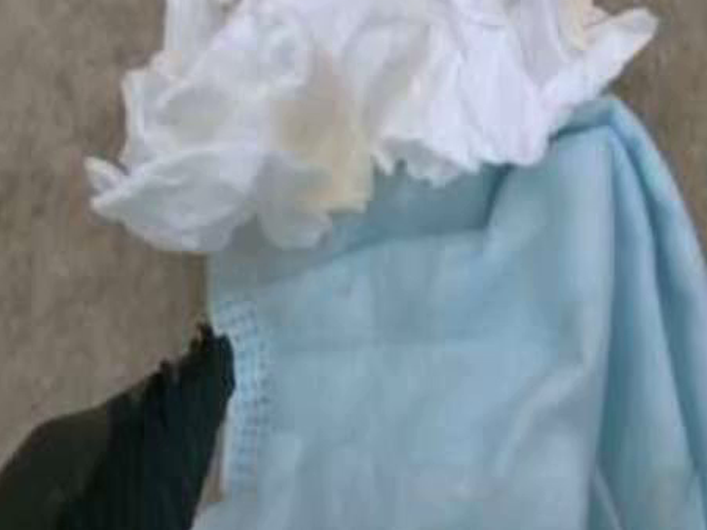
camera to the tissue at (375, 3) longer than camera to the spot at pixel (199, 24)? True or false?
false

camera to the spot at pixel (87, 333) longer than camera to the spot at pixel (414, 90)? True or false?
true

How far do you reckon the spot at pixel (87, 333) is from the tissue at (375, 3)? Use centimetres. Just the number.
8.2

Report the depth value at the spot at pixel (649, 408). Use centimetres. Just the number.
11.7

